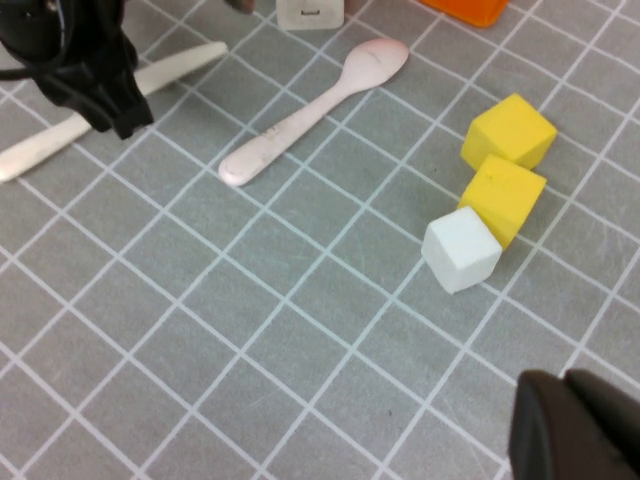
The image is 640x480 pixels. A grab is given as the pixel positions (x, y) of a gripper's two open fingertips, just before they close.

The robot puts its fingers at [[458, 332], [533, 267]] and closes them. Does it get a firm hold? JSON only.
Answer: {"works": false, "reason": "misses"}

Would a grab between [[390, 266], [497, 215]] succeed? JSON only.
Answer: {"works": true}

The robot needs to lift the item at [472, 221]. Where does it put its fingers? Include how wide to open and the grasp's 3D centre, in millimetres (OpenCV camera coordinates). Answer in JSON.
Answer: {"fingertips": [[389, 226], [524, 288]], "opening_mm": 85, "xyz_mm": [81, 2, 358]}

